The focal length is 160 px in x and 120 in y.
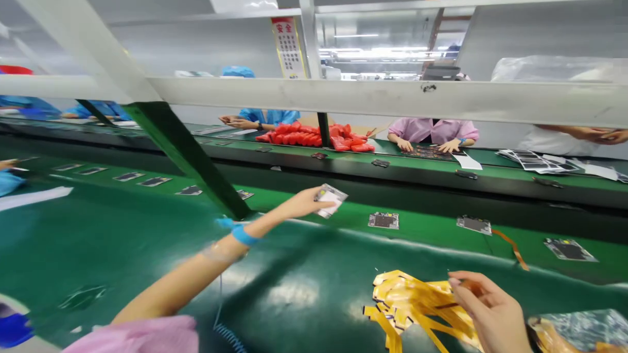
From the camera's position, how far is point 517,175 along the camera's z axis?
20.91 inches

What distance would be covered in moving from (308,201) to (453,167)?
0.758 meters

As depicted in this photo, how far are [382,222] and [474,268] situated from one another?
0.258 meters

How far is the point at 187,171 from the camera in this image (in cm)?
44.4

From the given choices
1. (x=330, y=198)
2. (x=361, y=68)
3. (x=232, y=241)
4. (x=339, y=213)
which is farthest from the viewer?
(x=361, y=68)

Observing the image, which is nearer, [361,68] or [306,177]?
[306,177]

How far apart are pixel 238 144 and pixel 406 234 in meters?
1.243

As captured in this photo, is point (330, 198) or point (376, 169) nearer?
point (330, 198)

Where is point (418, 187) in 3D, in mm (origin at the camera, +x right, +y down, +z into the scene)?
(431, 64, 583)

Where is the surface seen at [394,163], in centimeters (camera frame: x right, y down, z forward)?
(41.7, -9.3, 76.8)

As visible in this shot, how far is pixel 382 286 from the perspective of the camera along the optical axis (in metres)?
0.319

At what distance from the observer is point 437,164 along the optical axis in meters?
0.697

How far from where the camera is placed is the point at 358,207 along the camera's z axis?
1.773 feet

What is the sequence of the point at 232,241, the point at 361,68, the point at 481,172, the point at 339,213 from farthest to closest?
the point at 361,68
the point at 481,172
the point at 339,213
the point at 232,241

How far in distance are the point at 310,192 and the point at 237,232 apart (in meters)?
0.164

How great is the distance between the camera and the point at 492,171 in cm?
58.9

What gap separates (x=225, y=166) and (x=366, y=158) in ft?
2.326

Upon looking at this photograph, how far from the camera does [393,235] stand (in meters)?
0.408

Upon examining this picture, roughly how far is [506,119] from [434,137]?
103.9cm

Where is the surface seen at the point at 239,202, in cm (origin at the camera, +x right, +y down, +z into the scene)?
(-19.9, 9.9, 53.9)

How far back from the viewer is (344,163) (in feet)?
2.691

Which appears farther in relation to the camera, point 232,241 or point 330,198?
point 330,198

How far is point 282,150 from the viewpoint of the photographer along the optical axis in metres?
1.095
